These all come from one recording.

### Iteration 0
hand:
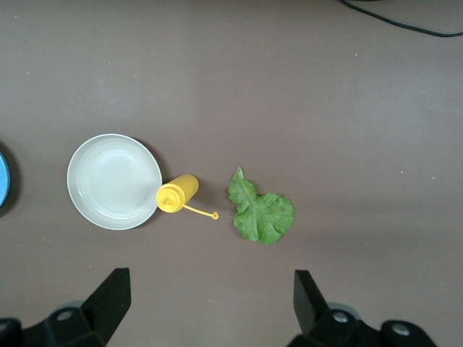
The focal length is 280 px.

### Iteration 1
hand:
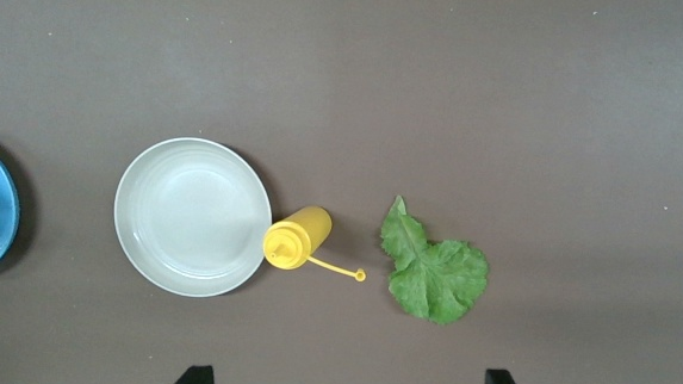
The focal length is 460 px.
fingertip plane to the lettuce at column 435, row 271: 404 mm
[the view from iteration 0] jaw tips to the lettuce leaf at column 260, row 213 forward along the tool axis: 401 mm

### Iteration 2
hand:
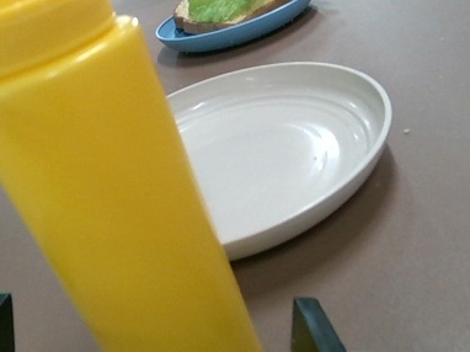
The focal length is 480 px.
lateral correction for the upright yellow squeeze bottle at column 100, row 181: 9 mm to the left
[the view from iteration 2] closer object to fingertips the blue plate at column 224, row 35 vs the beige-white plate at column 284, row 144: the beige-white plate
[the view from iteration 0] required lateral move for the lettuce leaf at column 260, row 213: right
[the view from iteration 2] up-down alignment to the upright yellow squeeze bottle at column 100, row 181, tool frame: 56 mm up
